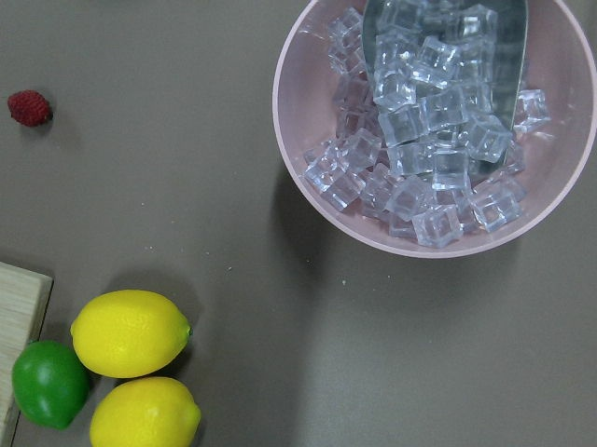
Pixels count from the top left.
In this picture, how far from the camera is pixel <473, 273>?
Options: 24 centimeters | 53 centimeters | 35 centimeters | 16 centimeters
35 centimeters
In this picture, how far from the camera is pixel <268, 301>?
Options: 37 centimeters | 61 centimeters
37 centimeters
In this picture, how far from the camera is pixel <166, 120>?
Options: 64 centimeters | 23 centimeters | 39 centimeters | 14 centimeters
39 centimeters
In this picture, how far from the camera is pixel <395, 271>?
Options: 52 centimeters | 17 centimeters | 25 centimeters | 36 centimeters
36 centimeters
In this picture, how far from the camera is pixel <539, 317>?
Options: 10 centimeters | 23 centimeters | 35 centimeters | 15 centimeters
35 centimeters
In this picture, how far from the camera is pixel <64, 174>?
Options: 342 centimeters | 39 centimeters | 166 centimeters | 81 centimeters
39 centimeters
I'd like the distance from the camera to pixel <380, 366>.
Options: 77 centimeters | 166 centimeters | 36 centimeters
36 centimeters
